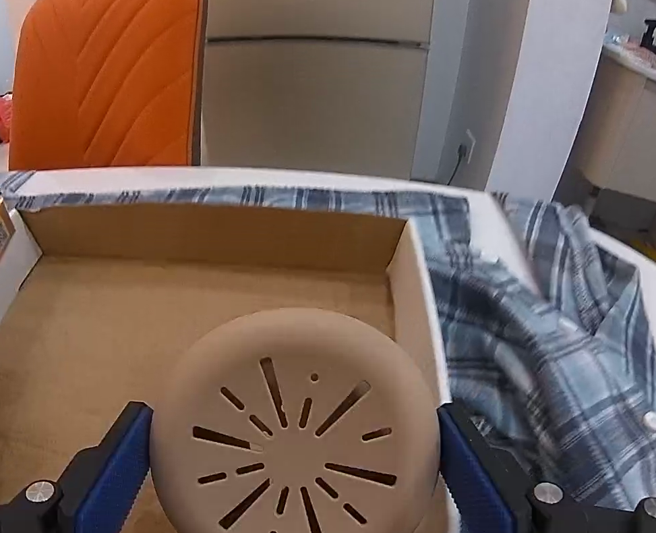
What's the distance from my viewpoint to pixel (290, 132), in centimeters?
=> 94.8cm.
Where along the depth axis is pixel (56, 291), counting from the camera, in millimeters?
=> 211mm.
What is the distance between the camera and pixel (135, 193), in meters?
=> 0.297m.
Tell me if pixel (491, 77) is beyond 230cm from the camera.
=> No.
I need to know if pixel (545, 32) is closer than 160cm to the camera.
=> Yes.
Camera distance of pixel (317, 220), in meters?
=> 0.217m.
